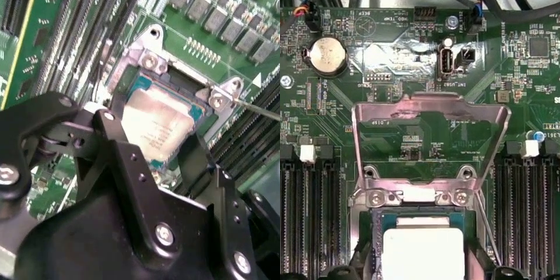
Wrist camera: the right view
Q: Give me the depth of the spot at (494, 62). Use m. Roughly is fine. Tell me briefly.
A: I'd say 0.16 meters.
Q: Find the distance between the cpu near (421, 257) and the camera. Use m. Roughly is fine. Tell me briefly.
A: I'd estimate 0.14 meters.
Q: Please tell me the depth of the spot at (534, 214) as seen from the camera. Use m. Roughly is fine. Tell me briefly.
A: The spot at (534, 214) sits about 0.16 meters away.
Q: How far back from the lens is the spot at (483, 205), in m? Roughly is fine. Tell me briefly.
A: 0.16 meters.
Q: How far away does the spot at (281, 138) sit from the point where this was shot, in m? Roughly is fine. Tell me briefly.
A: Around 0.15 meters.
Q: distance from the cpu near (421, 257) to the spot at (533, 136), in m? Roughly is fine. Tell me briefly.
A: 0.09 meters or so.
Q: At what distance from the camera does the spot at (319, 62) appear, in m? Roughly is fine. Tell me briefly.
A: It's roughly 0.15 meters from the lens.
